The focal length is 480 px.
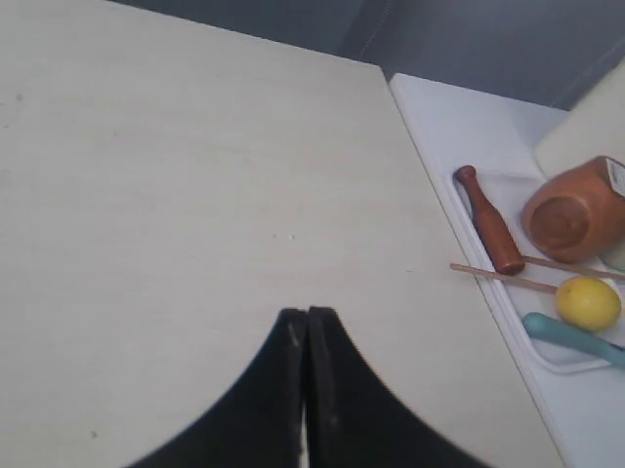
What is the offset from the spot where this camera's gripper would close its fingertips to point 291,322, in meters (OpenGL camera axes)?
(-0.004, 0.008, 0.014)

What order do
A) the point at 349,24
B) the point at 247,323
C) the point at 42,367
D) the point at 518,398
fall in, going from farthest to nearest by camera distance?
the point at 349,24 → the point at 518,398 → the point at 247,323 → the point at 42,367

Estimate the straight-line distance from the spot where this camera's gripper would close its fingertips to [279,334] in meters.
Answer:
0.023

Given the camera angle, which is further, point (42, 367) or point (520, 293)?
point (520, 293)

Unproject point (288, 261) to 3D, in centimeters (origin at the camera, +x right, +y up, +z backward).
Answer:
(-2.1, -4.4, -43.7)

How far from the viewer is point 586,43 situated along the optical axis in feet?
4.112

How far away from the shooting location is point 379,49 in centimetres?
108.2

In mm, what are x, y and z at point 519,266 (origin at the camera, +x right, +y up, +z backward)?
(217, -55, -506)

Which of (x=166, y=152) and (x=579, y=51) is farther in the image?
(x=579, y=51)

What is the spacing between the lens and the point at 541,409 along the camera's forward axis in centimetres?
44.5

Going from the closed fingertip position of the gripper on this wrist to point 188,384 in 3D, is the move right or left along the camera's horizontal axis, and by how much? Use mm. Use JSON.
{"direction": "left", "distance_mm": 85}

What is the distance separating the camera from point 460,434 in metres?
0.399

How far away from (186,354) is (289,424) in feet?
1.003

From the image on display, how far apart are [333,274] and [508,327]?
0.613 ft

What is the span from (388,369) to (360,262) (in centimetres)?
10.4

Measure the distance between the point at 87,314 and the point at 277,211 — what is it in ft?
0.631

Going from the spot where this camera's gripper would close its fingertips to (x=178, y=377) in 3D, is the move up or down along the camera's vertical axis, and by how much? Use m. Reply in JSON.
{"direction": "down", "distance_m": 0.084}

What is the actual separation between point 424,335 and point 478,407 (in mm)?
73

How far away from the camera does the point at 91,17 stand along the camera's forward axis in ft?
1.739

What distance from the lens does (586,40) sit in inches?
48.91

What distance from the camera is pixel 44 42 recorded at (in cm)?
48.1

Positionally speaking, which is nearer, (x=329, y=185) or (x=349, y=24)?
(x=329, y=185)

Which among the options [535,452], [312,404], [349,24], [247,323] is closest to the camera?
[312,404]

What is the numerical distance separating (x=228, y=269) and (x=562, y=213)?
373mm

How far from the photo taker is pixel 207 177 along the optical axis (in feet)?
1.509

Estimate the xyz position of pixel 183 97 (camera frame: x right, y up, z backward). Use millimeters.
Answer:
(-136, 124, -513)

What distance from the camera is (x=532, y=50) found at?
4.004 ft
